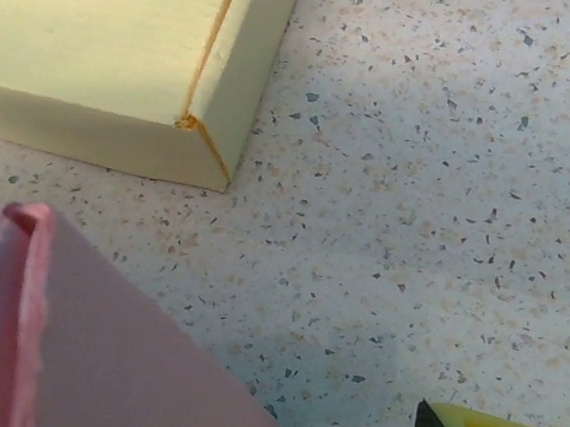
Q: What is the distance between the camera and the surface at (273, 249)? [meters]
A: Roughly 0.156 m from the viewpoint.
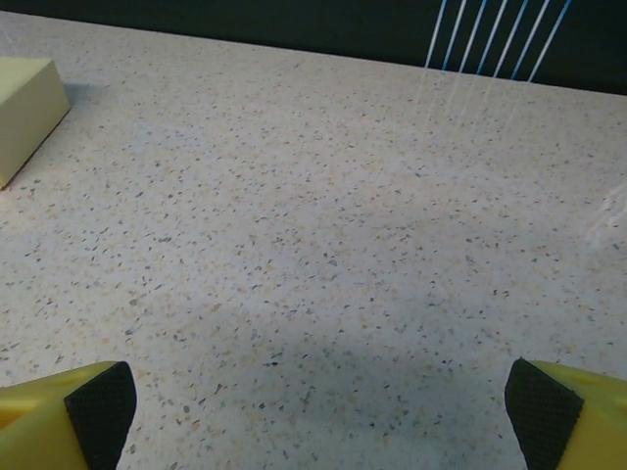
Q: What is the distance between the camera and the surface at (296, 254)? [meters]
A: Roughly 0.229 m from the viewpoint.
